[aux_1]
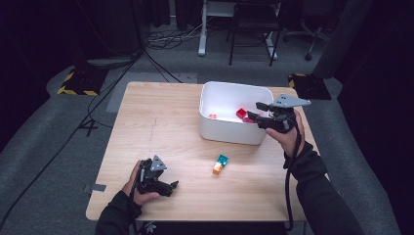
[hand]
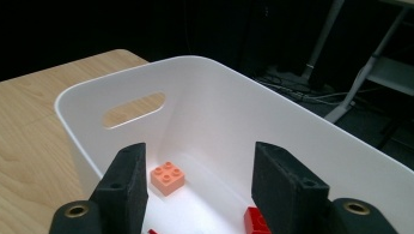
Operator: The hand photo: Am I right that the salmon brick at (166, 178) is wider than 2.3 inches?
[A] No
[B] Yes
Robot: A
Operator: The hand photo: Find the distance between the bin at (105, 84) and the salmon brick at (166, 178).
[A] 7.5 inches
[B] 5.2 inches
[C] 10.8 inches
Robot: B
